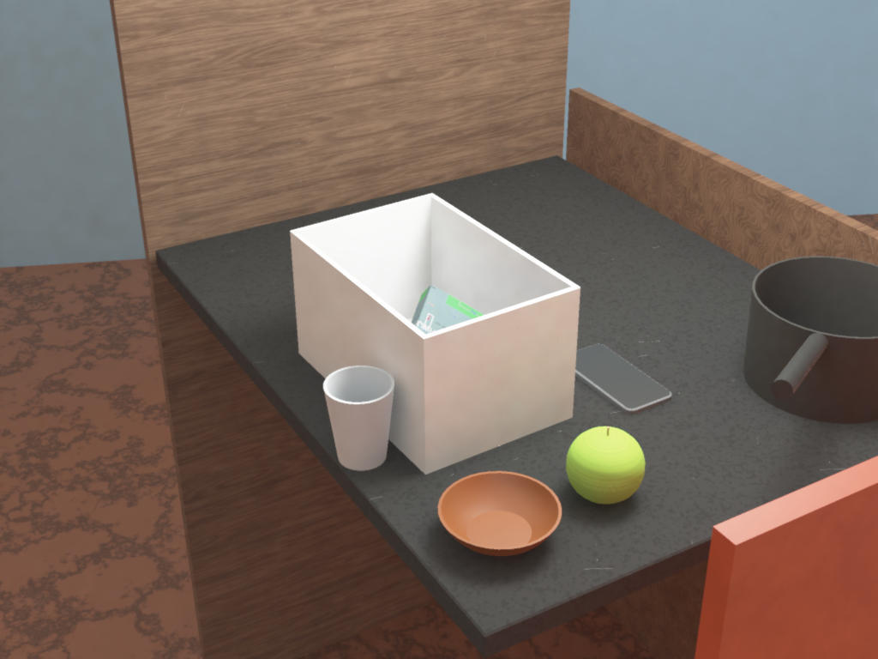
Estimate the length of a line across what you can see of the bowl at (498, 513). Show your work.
Actual size ≈ 12.2 cm
Edges: (438, 513), (561, 513)
Size in pixels = 561 - 438 = 123 px
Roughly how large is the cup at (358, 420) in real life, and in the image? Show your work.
Actual size ≈ 11.2 cm
Edges: (358, 365), (358, 469)
Size in pixels = 469 - 365 = 104 px
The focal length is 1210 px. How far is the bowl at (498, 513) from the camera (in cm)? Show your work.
Depth = focal length × actual size / size in pixels = 1210 × 12.2 / 123 = 120.0 cm
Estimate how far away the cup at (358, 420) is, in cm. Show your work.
Depth = focal length × actual size / size in pixels = 1210 × 11.2 / 104 = 130.3 cm
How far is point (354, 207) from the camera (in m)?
1.91
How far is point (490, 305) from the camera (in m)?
1.48
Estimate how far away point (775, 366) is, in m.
1.40
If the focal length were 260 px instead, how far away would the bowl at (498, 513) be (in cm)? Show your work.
Depth = focal length × actual size / size in pixels = 260 × 12.2 / 123 = 25.8 cm
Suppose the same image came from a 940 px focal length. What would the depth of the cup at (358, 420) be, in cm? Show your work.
Depth = focal length × actual size / size in pixels = 940 × 11.2 / 104 = 101.2 cm
